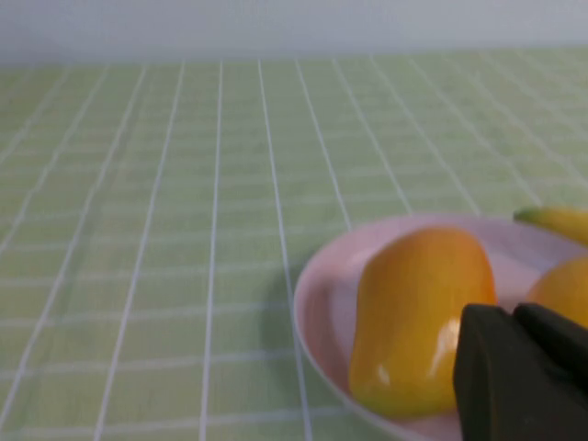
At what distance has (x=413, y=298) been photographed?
248 millimetres

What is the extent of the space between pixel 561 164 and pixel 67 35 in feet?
1.916

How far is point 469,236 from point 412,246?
3.7cm

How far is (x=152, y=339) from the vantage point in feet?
1.016

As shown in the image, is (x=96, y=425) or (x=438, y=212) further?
(x=438, y=212)

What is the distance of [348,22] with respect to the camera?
27.98 inches

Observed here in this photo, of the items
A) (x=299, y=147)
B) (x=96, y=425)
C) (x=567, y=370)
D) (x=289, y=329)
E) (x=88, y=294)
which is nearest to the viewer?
(x=567, y=370)

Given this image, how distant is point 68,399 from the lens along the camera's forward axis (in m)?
0.277

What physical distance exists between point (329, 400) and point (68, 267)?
198 millimetres

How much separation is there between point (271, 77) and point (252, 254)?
14.04 inches

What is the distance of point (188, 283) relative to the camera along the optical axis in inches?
13.77

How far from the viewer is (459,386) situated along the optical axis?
0.110 metres

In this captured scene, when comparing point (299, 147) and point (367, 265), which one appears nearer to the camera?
point (367, 265)

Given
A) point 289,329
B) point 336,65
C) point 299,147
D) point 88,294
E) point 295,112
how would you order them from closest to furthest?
point 289,329 → point 88,294 → point 299,147 → point 295,112 → point 336,65

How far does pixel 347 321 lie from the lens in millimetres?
313

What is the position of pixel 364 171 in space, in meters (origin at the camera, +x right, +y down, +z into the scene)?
(0.062, -0.052, 0.467)

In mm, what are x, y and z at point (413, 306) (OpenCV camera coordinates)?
(54, 32, 245)

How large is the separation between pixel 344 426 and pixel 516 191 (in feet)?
0.852

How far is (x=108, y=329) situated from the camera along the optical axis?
0.318 m

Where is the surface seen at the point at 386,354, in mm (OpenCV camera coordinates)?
(40, 51, 233)

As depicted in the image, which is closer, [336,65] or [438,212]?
[438,212]

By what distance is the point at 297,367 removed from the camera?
29.1cm

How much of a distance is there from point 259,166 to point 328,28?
318mm
